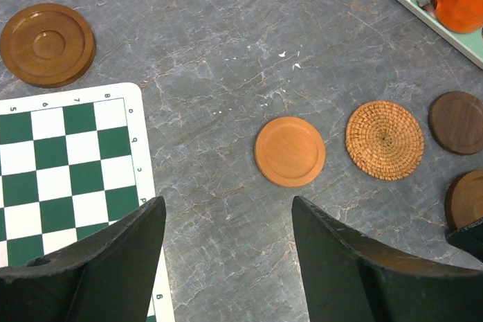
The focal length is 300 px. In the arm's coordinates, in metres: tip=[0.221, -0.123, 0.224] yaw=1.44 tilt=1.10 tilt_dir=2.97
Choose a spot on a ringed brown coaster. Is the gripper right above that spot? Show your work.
Ringed brown coaster: pixel (468, 194)
Going straight down, the gripper lands at: (215, 222)
Offset right in the image ≈ 0.326 m
Offset up in the image ≈ 0.035 m
Image right, in the arm's axes = (cos(yaw), sin(yaw)) = (cos(1.44), sin(1.44)) = (0.130, 0.991)
Image up, in the arm's axes = (-sin(yaw), cos(yaw)) = (-0.991, 0.130)
Move = offset right × image right + offset up × image up = 0.326 × (0.130, 0.991) + 0.035 × (-0.991, 0.130) = (0.008, 0.328) m
Target = tip + move = (0.221, -0.123) + (0.008, 0.328) = (0.229, 0.205) m
Length of the move = √(0.008² + 0.328²) = 0.328 m
Lined up (within 0.02 m)? 0.328 ≥ 0.02, so no
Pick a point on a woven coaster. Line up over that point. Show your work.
Woven coaster: pixel (383, 131)
Going straight down, the gripper lands at: (215, 222)
Offset right in the image ≈ 0.218 m
Offset up in the image ≈ 0.116 m
Image right, in the arm's axes = (cos(yaw), sin(yaw)) = (cos(1.44), sin(1.44)) = (0.130, 0.991)
Image up, in the arm's axes = (-sin(yaw), cos(yaw)) = (-0.991, 0.130)
Move = offset right × image right + offset up × image up = 0.218 × (0.130, 0.991) + 0.116 × (-0.991, 0.130) = (-0.087, 0.231) m
Target = tip + move = (0.221, -0.123) + (-0.087, 0.231) = (0.134, 0.108) m
Length of the move = √((-0.087)² + 0.231²) = 0.247 m
Lined up before moving (within 0.02 m)? 0.247 ≥ 0.02, so no
